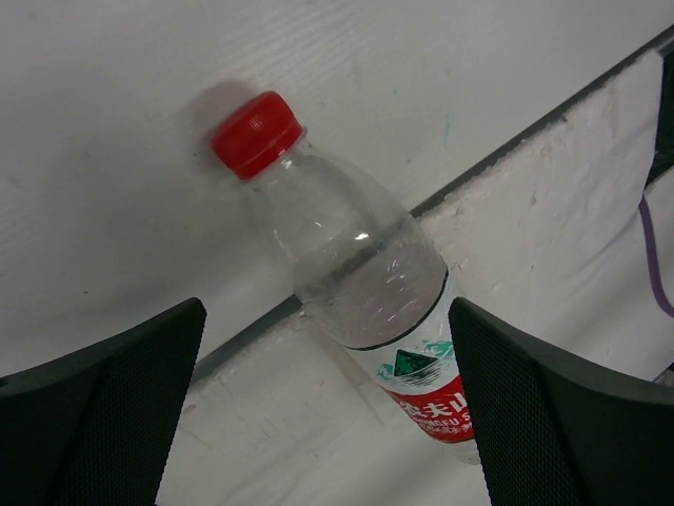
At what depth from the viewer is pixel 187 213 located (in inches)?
6.58

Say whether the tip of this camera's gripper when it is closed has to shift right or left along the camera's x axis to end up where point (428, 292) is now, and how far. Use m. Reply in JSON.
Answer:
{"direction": "right", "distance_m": 0.043}

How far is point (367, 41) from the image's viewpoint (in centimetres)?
17.2

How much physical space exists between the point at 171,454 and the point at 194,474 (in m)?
0.03

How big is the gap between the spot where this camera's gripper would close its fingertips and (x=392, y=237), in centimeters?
4.6

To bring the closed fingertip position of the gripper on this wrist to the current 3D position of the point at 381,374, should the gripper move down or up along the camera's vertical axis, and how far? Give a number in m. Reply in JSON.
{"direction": "down", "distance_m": 0.029}

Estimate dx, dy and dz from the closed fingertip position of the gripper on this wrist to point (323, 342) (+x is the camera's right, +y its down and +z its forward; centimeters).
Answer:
(-0.3, 2.4, 8.3)

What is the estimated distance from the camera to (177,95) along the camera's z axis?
0.15 meters

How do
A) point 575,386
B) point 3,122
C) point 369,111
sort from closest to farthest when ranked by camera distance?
point 575,386 → point 3,122 → point 369,111

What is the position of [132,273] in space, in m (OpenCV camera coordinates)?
(-0.087, 0.007, 0.167)

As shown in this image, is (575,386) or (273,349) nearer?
(575,386)

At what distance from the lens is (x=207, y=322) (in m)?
0.19

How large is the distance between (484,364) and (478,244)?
0.557 feet

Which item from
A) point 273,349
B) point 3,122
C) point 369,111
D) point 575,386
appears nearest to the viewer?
point 575,386

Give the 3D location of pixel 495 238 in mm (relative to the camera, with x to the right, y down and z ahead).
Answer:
(98, -11, 265)

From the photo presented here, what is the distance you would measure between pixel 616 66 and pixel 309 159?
0.22m

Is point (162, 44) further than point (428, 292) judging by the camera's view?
No

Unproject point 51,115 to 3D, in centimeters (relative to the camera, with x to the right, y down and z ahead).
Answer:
(-9.5, -4.6, 13.2)

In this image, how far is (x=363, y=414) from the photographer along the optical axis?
0.928 feet

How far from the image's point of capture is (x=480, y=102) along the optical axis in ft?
0.71

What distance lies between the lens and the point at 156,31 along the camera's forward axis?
0.444ft

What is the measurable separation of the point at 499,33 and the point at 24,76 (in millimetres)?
200

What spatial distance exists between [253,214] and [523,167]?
6.56 inches

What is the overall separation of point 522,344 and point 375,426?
0.23 meters

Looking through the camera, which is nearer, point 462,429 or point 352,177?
point 352,177

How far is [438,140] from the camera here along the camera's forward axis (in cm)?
21.3

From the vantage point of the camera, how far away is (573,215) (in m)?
0.30
